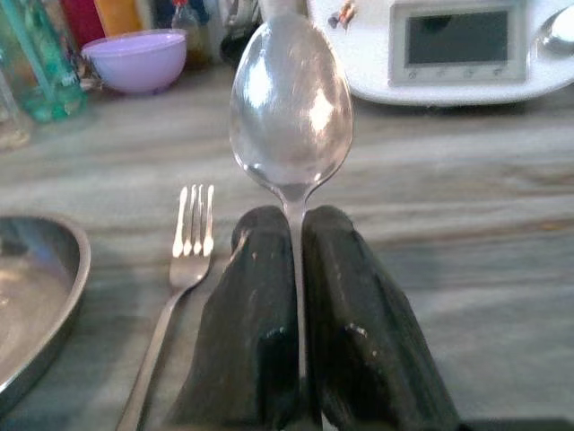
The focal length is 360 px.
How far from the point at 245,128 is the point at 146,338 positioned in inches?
4.35

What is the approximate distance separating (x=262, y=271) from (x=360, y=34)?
35.6 centimetres

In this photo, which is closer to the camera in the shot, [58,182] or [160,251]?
[160,251]

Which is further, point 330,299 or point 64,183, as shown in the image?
point 64,183

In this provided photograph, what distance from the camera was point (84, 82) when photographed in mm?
535

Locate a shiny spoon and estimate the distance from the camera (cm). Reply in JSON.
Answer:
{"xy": [289, 102], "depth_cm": 12.1}

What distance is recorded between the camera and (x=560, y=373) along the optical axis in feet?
0.46

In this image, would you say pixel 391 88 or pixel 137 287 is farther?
pixel 391 88

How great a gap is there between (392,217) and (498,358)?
0.10 metres

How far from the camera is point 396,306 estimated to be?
6.4 cm

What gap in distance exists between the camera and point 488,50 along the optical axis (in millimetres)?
333

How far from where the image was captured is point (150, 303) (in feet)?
0.61

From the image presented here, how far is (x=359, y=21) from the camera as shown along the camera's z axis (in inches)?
14.27

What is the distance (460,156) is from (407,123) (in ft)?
0.26

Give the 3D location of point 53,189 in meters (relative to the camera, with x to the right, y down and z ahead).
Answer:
(-0.194, -0.018, 0.302)

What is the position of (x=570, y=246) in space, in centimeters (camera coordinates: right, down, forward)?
(15.4, 1.9, 19.5)

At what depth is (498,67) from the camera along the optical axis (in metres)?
0.33

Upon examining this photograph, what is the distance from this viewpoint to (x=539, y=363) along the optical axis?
14.4 centimetres
